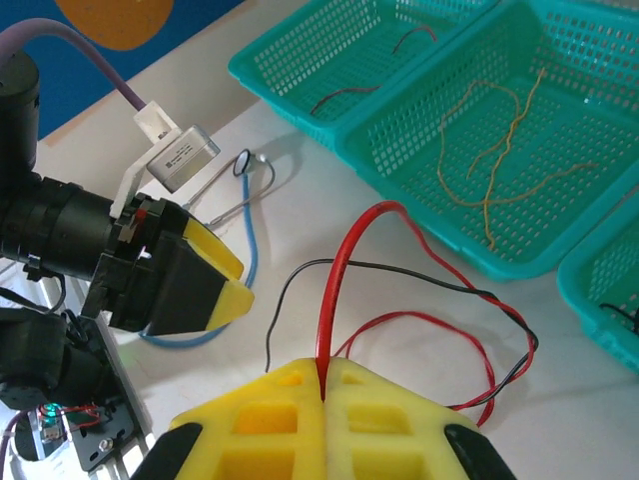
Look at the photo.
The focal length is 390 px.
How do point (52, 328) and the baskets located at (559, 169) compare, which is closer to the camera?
point (52, 328)
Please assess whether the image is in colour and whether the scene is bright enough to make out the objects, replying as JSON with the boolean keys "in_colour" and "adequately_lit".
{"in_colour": true, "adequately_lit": true}
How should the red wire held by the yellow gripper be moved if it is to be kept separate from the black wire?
It should be lifted slowly and gently so that the black wire tangled with it is not dragged along.
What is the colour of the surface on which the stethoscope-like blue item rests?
The surface is white.
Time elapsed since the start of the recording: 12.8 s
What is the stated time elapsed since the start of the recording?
The stated elapsed time is 12.8 seconds.
